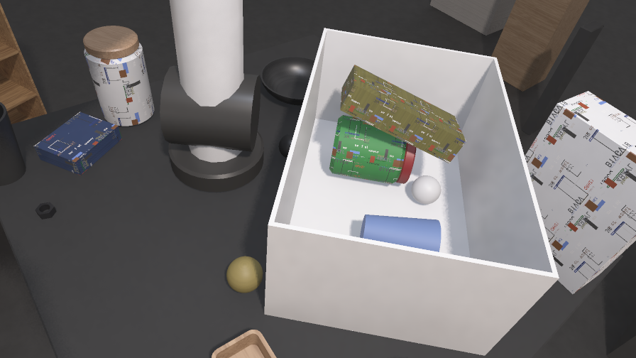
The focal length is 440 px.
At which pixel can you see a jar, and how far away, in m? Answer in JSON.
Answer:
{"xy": [119, 74], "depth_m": 0.632}

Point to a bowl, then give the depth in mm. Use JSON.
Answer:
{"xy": [287, 78], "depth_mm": 840}

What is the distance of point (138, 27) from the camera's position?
2439 millimetres

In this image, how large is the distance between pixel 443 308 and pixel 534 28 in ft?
7.256

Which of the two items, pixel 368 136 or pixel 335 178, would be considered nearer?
pixel 368 136

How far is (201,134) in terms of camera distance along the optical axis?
22.41 inches

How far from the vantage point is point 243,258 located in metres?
0.512

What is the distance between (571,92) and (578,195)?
229.3cm

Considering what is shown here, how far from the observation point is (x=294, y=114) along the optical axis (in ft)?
2.545

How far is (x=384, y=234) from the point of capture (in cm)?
53.8

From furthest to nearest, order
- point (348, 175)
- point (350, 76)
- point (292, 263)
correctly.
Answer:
point (348, 175)
point (350, 76)
point (292, 263)

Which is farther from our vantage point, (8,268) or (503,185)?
(8,268)

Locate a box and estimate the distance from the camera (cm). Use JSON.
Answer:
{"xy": [401, 114], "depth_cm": 56.7}

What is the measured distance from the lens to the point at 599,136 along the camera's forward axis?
0.478 meters

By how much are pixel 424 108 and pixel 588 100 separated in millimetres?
196

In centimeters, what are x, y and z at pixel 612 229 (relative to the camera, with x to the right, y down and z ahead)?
(33.8, 5.7, 49.9)

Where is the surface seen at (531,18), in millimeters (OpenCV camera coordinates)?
(1082, -816, 2208)

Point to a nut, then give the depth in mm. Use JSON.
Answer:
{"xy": [45, 207], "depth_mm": 574}

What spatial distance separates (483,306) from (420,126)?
244mm

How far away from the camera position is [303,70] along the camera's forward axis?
2.782ft

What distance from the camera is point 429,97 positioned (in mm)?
706
